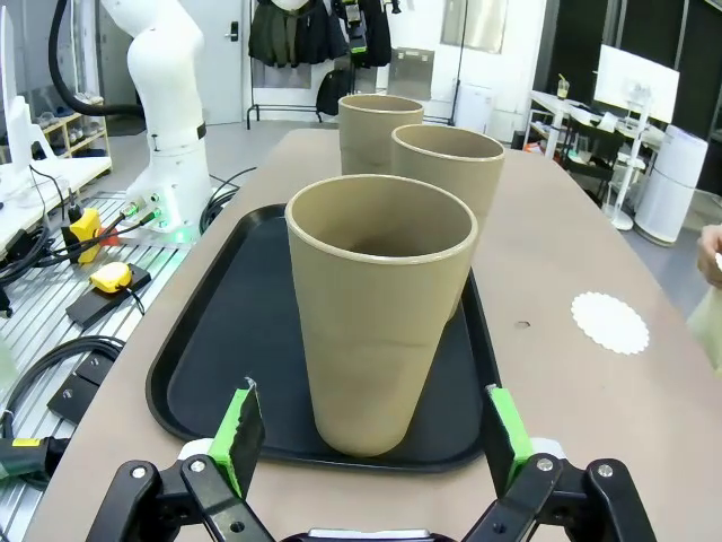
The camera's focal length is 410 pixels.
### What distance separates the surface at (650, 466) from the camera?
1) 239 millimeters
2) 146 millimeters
1)

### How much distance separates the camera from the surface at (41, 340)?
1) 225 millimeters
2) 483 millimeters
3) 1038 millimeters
2)

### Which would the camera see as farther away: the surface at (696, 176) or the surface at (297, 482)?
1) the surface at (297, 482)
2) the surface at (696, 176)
2)

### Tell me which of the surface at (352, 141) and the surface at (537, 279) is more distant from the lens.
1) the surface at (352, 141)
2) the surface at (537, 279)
2)

